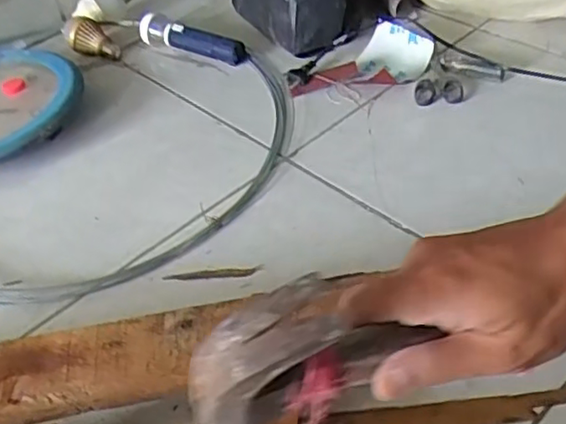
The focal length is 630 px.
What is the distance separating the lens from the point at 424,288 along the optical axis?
288mm

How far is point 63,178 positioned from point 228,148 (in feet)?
0.665

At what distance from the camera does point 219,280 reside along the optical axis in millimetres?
640

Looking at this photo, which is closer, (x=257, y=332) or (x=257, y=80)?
(x=257, y=332)

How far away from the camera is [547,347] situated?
11.17 inches

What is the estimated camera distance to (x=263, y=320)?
0.838ft

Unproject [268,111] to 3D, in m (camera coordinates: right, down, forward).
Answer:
(-0.019, -0.133, 0.841)

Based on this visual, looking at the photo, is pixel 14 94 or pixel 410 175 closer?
pixel 410 175

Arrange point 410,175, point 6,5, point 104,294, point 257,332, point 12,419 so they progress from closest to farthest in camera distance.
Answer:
point 257,332, point 12,419, point 104,294, point 410,175, point 6,5

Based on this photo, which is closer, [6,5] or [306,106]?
[306,106]

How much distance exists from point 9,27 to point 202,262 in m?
0.610

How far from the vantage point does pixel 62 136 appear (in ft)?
2.664

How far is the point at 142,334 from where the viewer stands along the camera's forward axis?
0.487 meters

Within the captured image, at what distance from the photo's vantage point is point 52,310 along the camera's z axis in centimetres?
63.0

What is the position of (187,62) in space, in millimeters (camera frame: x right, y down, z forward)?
(-143, -226, 962)

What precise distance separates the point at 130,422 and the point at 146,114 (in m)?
0.448

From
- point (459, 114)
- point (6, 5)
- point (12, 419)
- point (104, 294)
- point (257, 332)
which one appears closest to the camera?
point (257, 332)

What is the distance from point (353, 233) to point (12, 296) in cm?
35.7

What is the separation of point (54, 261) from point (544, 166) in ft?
1.837

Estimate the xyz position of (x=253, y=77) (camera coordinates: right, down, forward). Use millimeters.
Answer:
(-42, -191, 905)

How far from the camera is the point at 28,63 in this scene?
0.913m

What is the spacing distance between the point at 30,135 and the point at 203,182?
22.3cm

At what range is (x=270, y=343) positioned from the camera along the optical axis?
0.821 ft
